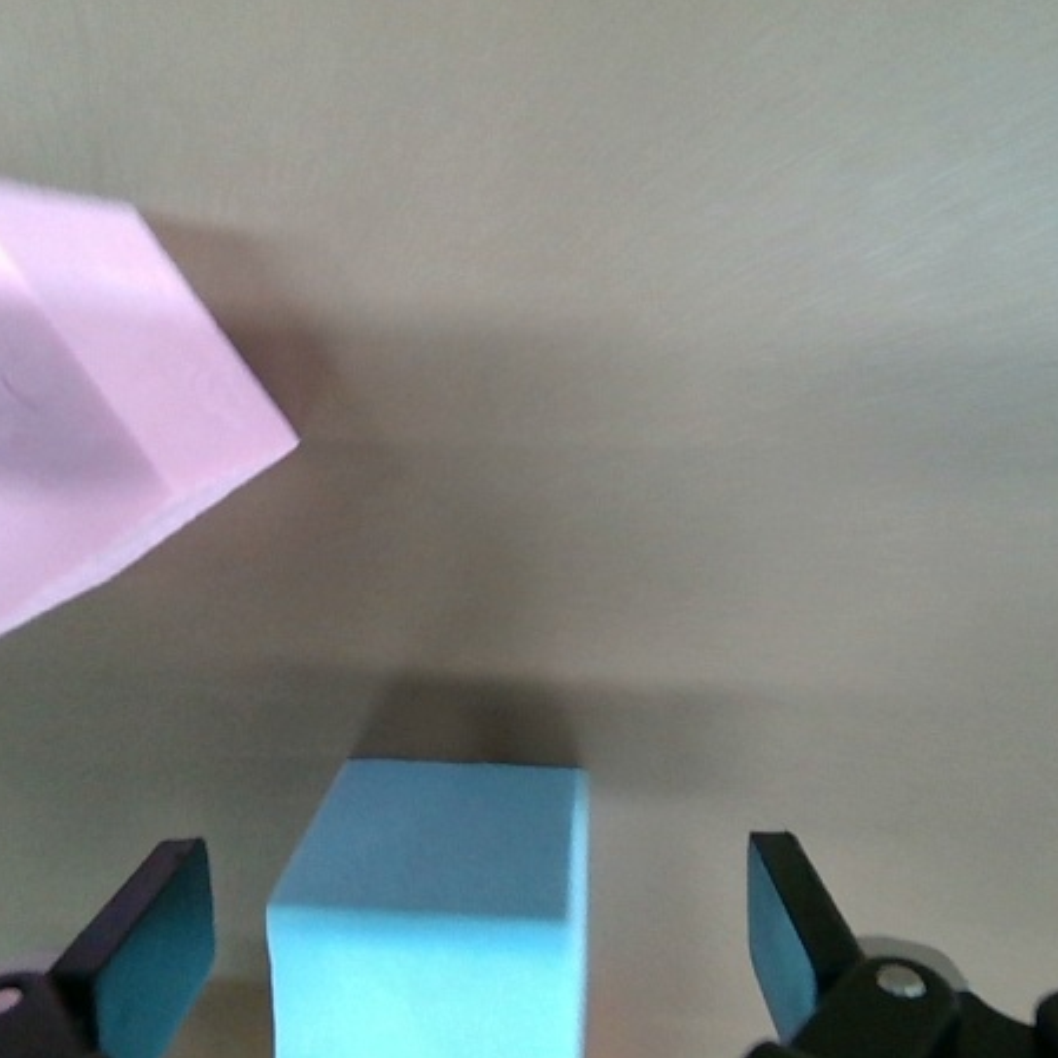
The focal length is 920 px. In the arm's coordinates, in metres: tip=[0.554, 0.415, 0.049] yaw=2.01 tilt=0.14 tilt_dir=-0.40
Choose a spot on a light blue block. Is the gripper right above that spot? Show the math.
Light blue block: pixel (437, 906)
Where the gripper would land: (517, 719)
Error right in the picture ≈ -0.007 m
Error up in the picture ≈ -0.010 m
Picture right, in the arm's axes = (cos(yaw), sin(yaw)) = (cos(2.01), sin(2.01)) = (-0.425, 0.905)
Picture up, in the arm's axes = (-sin(yaw), cos(yaw)) = (-0.905, -0.425)
Move = error right · picture right + error up · picture up = -0.007 · (-0.425, 0.905) + (-0.010) · (-0.905, -0.425) = (0.012, -0.002) m
Goal = tip + move = (0.554, 0.415) + (0.012, -0.002) = (0.566, 0.413) m
Distance to move = √(0.012² + (-0.002)²) = 0.012 m
Lined up (within 0.02 m)? 0.012 < 0.02, so yes
